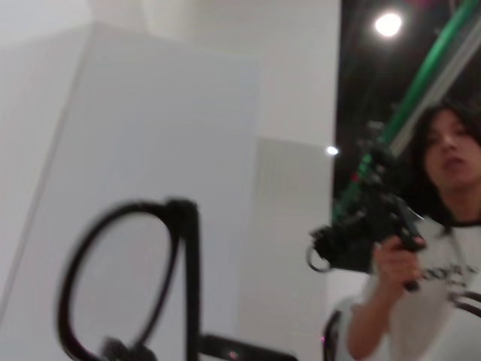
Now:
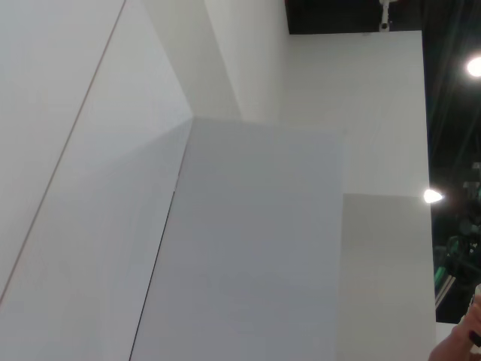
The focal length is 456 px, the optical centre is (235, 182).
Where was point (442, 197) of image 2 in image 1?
[340, 152]
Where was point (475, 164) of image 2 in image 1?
[370, 122]
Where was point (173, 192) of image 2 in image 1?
[67, 111]
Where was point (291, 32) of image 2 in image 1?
out of view
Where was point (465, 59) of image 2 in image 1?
[375, 15]
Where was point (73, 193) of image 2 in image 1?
out of view
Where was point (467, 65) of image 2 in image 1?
[376, 21]
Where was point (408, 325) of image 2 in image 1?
[302, 267]
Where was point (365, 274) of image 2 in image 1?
[266, 218]
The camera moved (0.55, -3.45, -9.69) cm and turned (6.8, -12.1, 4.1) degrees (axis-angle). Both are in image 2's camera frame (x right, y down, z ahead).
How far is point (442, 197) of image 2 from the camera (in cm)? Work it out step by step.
Match in image 1: (340, 152)
Lens distortion: small
With the camera's turn undone = (340, 152) rotated by (-6.8, 12.1, -4.1) degrees = (447, 195)
Disparity in x = 447 - 442 = 5 px, too small to triangulate
Estimated depth ≈ 541.6 cm
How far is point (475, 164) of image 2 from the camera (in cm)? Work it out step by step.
Match in image 1: (370, 122)
Lens distortion: small
With the camera's turn undone = (370, 122) rotated by (-6.8, 12.1, -4.1) degrees = (478, 160)
Disparity in y = 160 - 164 = -4 px, too small to triangulate
Estimated depth ≈ 483.8 cm
